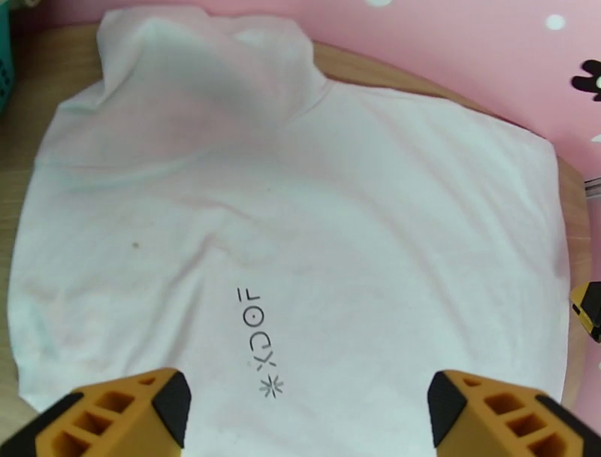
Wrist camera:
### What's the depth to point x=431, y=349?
24.8 centimeters

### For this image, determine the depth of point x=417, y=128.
27.0 centimeters

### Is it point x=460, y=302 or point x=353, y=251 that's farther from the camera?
Point x=460, y=302

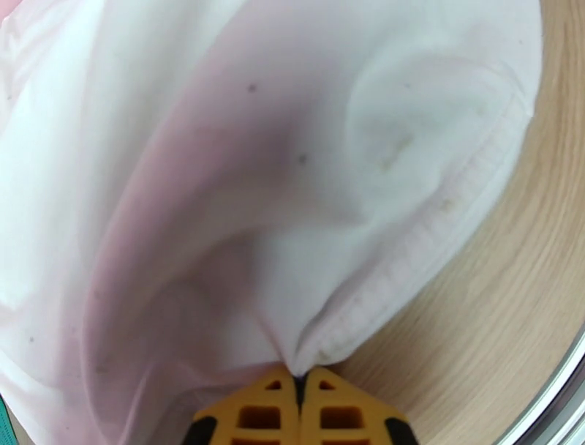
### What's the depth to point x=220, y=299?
9.0 centimeters

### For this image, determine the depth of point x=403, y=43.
7.8 centimeters

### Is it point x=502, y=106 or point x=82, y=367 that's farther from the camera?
Point x=82, y=367

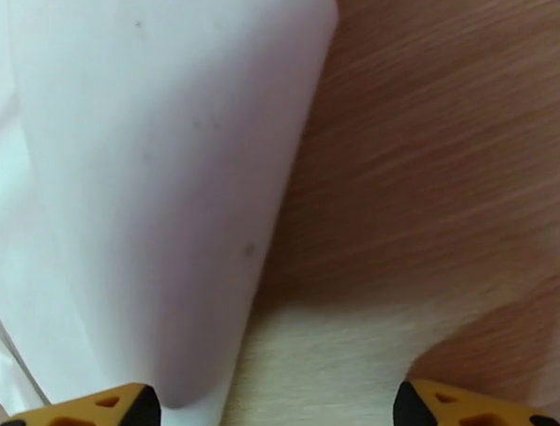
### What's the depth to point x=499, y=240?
7.4 centimeters

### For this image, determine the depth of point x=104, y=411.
7.1 centimeters

